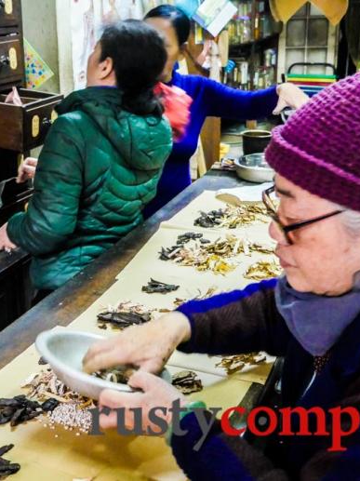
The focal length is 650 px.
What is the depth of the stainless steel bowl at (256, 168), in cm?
315.0
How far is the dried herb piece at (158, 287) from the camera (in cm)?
197.7
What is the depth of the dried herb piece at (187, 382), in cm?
149.8
